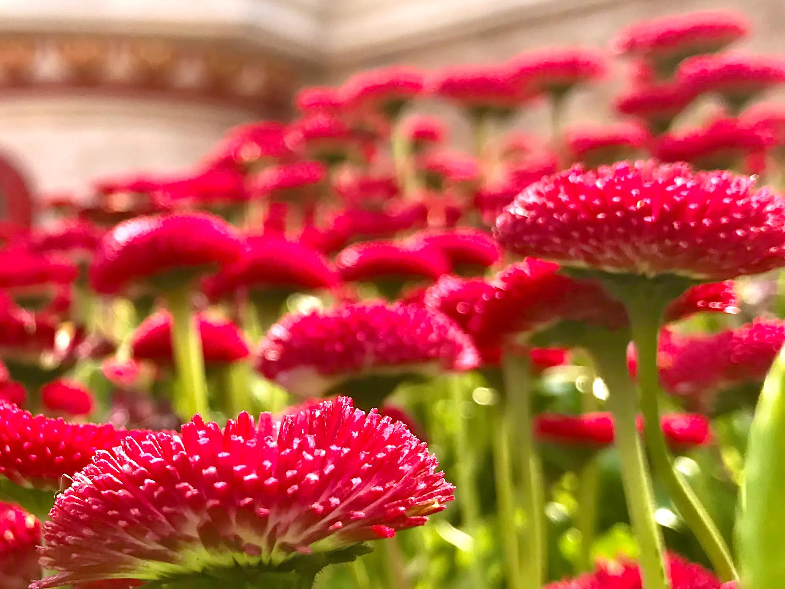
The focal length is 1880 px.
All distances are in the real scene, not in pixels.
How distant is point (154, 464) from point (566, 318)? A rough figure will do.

3 inches

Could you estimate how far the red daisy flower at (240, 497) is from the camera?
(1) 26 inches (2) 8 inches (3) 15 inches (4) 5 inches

2

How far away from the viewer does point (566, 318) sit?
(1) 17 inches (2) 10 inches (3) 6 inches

2

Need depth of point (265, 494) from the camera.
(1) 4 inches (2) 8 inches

2

